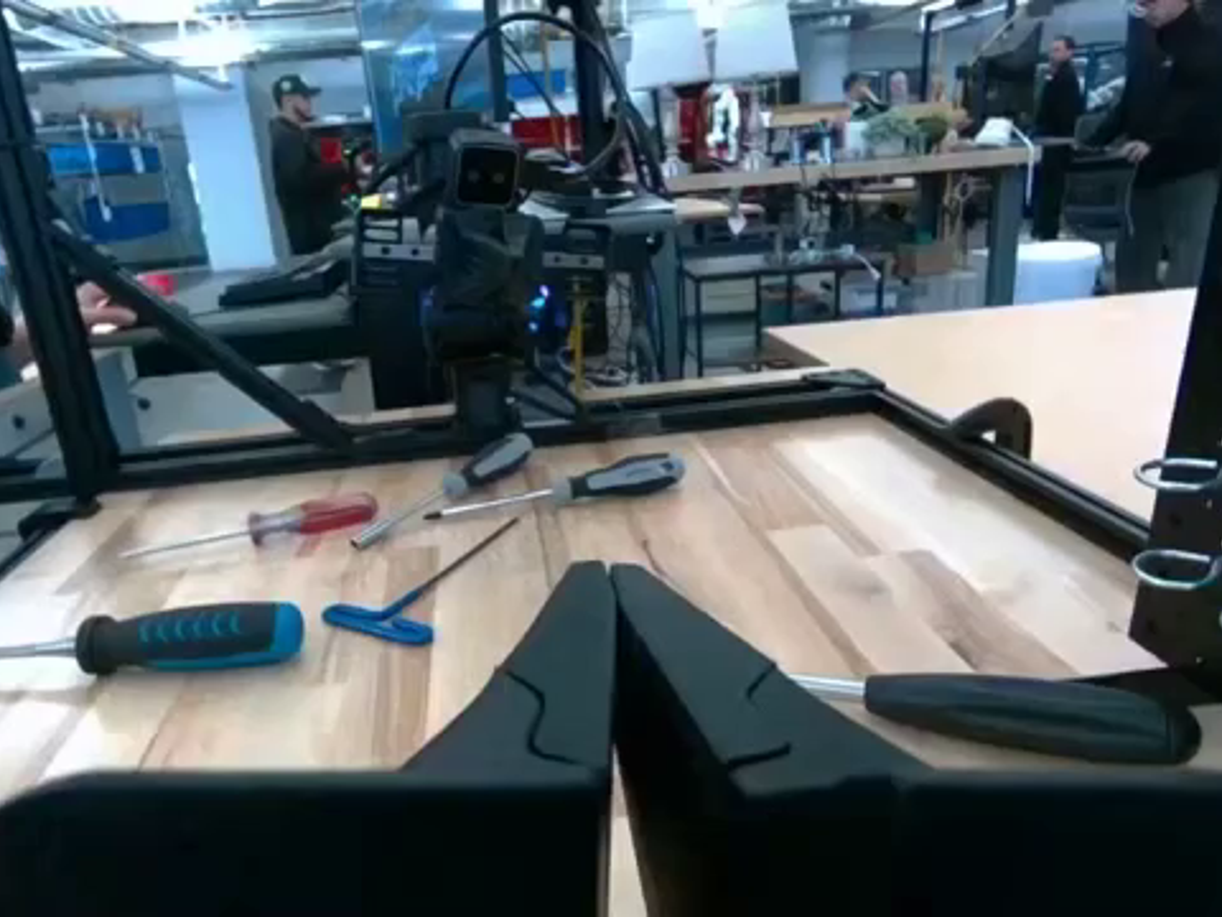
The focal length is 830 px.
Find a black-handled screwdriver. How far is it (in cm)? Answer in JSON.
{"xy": [1052, 717], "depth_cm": 32.2}
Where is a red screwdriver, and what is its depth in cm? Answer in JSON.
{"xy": [329, 513], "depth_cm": 63.9}
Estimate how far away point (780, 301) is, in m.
3.061
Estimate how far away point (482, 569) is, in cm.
54.7
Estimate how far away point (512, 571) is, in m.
0.539
